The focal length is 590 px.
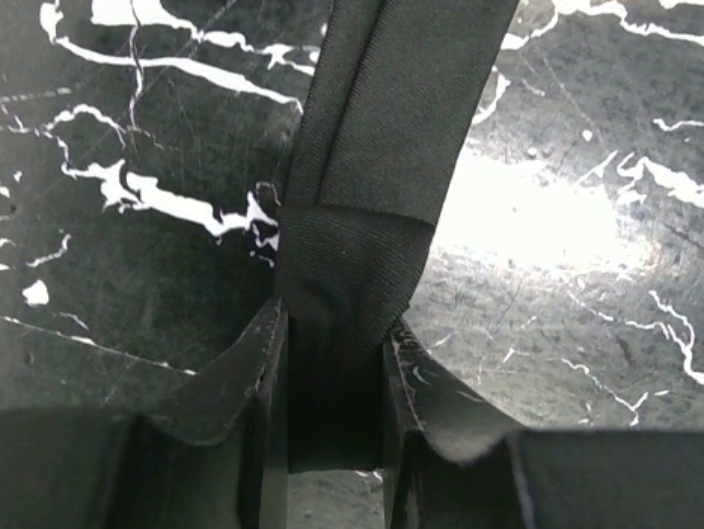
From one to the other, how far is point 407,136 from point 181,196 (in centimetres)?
6.1

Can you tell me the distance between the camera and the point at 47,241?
154 mm

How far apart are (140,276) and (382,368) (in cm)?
6.8

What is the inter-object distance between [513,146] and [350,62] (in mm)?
48

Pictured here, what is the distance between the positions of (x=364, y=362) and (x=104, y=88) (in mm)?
97

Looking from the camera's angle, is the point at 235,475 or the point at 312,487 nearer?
the point at 235,475

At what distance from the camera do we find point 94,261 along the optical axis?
15.5 cm

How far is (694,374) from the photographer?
0.16 m

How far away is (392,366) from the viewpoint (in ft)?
0.38

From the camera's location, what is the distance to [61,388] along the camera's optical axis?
0.519ft

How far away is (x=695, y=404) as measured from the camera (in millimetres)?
164

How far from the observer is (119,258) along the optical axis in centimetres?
15.5

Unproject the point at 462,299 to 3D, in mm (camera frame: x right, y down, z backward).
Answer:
(30, 9, -159)

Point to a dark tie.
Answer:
(392,104)

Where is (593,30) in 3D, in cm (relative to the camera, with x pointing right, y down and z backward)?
(6.3, -6.2, -15.2)

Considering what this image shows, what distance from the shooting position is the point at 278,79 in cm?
15.1

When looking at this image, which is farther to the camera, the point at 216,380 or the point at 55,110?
the point at 55,110

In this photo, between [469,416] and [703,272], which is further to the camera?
[703,272]
